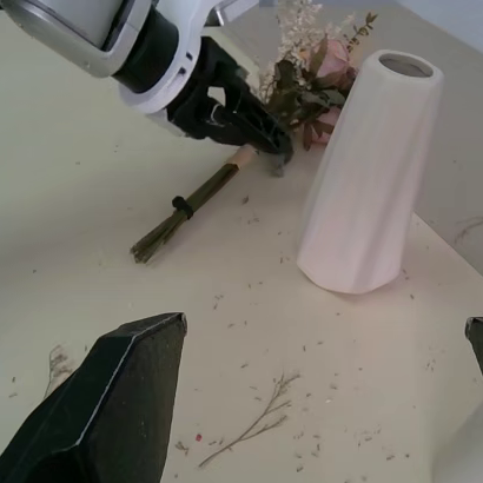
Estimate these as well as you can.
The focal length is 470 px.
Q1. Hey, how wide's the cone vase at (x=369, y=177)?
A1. Something like 5.7 cm.

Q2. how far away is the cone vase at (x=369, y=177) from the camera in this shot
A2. Looks like 25.5 cm.

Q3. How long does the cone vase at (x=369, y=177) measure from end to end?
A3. I make the cone vase at (x=369, y=177) about 14.4 cm.

